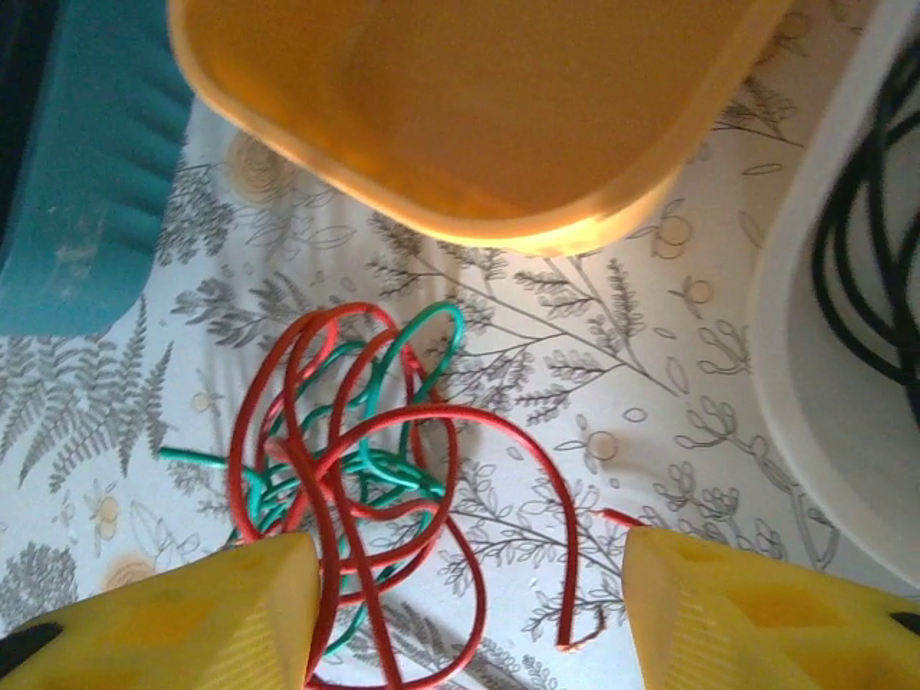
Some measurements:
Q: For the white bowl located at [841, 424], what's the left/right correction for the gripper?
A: 10 cm right
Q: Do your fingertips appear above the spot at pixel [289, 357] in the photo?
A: no
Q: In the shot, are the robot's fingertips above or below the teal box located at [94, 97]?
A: below
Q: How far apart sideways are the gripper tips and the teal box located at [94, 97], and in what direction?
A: 13 cm left
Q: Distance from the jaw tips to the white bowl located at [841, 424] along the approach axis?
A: 6 cm
